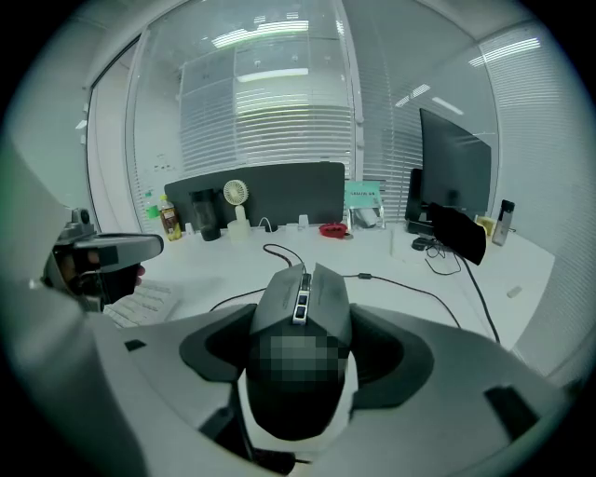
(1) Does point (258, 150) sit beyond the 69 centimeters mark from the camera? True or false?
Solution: false
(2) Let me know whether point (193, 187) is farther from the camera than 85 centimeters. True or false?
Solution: false
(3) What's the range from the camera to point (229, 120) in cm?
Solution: about 45.4 centimeters
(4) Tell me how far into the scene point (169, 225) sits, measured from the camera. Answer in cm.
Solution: about 48.5 centimeters
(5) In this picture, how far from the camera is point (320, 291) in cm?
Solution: about 10.5 centimeters
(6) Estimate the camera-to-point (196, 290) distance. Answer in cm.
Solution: about 26.1 centimeters
